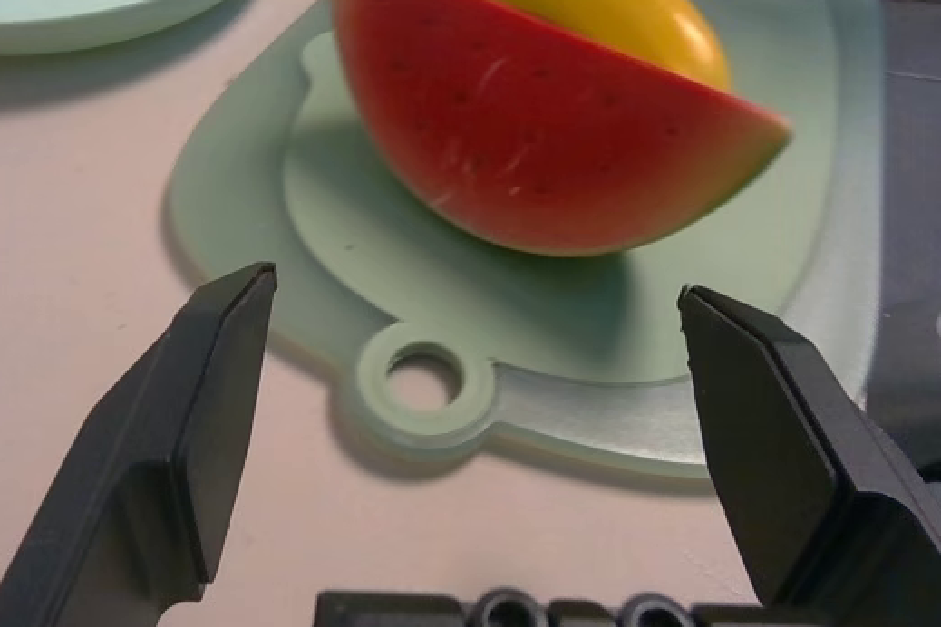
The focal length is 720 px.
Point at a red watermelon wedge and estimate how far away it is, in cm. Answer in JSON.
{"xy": [550, 142], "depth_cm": 16.4}
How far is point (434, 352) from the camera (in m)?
0.171
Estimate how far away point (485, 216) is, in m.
0.180
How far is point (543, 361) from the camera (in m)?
0.170
